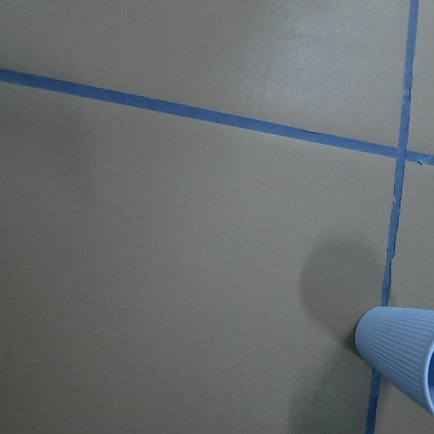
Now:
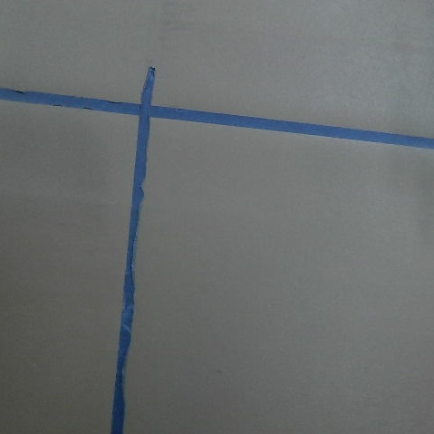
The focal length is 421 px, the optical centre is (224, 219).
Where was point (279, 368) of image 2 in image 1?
[79, 351]
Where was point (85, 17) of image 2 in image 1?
out of view
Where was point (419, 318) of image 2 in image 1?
[237, 303]
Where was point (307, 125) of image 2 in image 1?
[128, 94]
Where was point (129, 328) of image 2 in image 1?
out of view
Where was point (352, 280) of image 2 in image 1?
[167, 262]
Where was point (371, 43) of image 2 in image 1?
[205, 13]
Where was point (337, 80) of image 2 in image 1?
[165, 48]
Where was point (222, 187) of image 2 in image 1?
[24, 154]
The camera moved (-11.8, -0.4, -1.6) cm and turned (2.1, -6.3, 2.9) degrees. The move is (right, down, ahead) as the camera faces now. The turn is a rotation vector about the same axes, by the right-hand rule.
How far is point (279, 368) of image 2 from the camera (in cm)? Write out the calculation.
In image 1: (79, 351)
Lens distortion: small
Corrected for the turn = (79, 351) rotated by (-2.1, 6.3, -2.9) degrees = (135, 370)
Parallax in x = 135 - 279 = -144 px
Pixels from centre = 135 - 224 = -89 px
Depth = (focal length * move right - pixels from centre * move ahead) / parallax = (421 * (-11.8) - (-89) * (-1.6)) / (-144) = (-4967.8 - 142.4) / (-144) = -5110.2 / (-144) = 35.5 cm
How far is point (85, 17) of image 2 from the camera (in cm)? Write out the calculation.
In image 1: out of view, so can't triangulate
Estimated depth: about 35.1 cm
